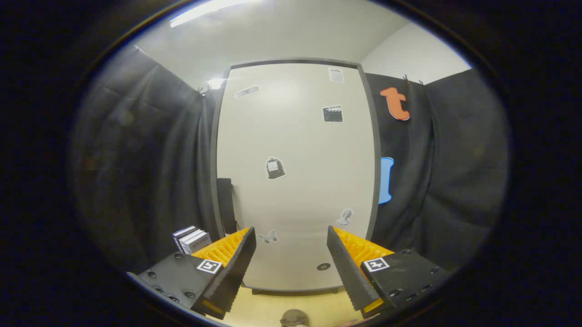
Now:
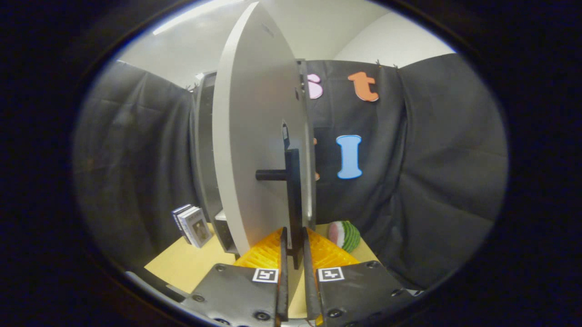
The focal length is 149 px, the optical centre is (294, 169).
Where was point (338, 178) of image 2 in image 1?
hidden
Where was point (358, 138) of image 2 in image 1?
[391, 160]
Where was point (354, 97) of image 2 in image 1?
[387, 115]
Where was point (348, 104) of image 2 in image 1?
[380, 122]
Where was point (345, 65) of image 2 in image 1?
[374, 79]
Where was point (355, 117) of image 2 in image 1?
[388, 137]
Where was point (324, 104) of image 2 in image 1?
hidden
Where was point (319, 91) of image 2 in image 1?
hidden
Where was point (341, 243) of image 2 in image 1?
hidden
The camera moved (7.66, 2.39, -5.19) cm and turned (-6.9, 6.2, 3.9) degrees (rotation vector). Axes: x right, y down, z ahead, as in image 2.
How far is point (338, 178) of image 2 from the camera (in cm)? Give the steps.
Same point in image 1: hidden, so can't triangulate
Estimated depth ≈ 92.1 cm
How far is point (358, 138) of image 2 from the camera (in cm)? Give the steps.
Same point in image 1: (391, 160)
Lens distortion: too large to triangulate
Estimated depth ≈ 84.6 cm
